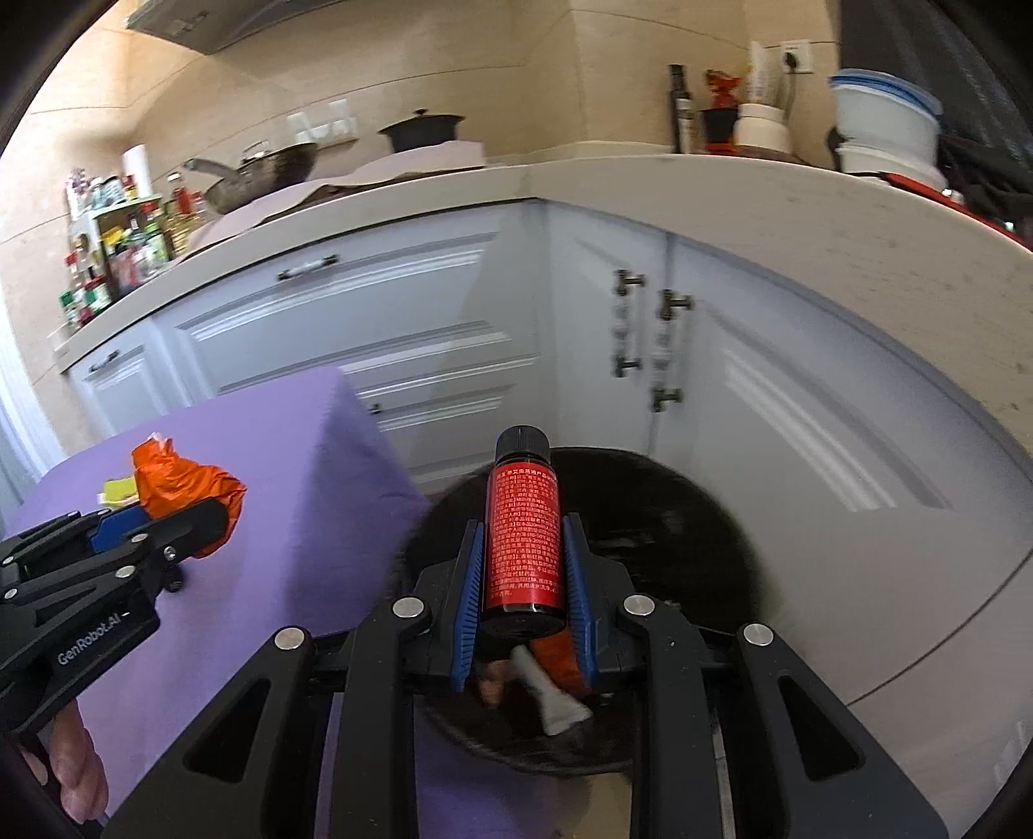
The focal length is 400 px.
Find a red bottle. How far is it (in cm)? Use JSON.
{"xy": [521, 607], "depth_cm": 9.1}
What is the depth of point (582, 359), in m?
0.617
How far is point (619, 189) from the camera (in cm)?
29.5
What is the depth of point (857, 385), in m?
0.148
